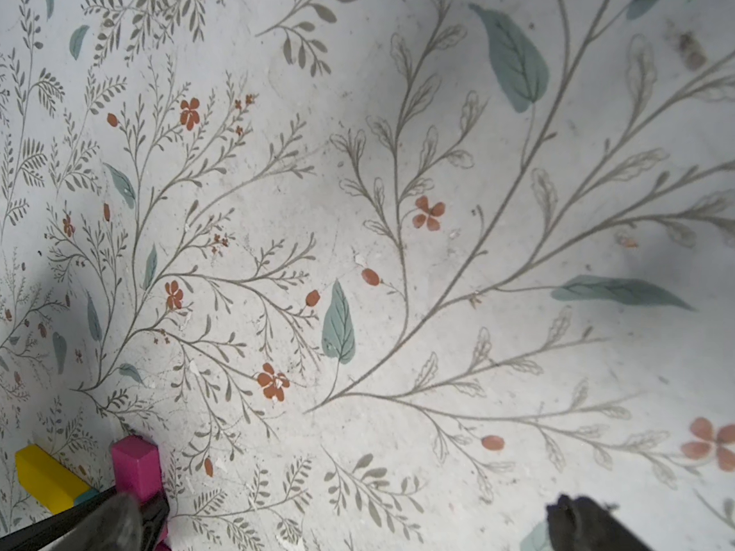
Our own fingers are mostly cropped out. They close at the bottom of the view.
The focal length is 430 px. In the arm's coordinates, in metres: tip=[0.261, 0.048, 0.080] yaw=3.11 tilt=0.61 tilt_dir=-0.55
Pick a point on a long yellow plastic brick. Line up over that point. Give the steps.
Long yellow plastic brick: pixel (47, 478)
Going straight down, the gripper lands at: (465, 393)
Error right in the image ≈ -0.320 m
Error up in the image ≈ -0.139 m
Image right, in the arm's axes = (cos(yaw), sin(yaw)) = (cos(3.11), sin(3.11)) = (-1.000, 0.032)
Image up, in the arm's axes = (-sin(yaw), cos(yaw)) = (-0.032, -1.000)
Move = error right × image right + error up × image up = -0.320 × (-1.000, 0.032) + (-0.139) × (-0.032, -1.000) = (0.324, 0.129) m
New position = tip + move = (0.261, 0.048) + (0.324, 0.129) = (0.585, 0.177) m
Distance to move = √(0.324² + 0.129²) = 0.349 m
Already lined up (within 0.02 m)? 0.349 ≥ 0.02, so no
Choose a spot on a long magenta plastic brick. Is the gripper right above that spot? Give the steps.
Long magenta plastic brick: pixel (137, 456)
Going straight down, the gripper lands at: (465, 393)
Error right in the image ≈ -0.197 m
Error up in the image ≈ -0.082 m
Image right, in the arm's axes = (cos(yaw), sin(yaw)) = (cos(3.11), sin(3.11)) = (-1.000, 0.032)
Image up, in the arm's axes = (-sin(yaw), cos(yaw)) = (-0.032, -1.000)
Move = error right × image right + error up × image up = -0.197 × (-1.000, 0.032) + (-0.082) × (-0.032, -1.000) = (0.200, 0.076) m
New position = tip + move = (0.261, 0.048) + (0.200, 0.076) = (0.461, 0.124) m
Distance to move = √(0.200² + 0.076²) = 0.214 m
Lined up (within 0.02 m)? 0.214 ≥ 0.02, so no
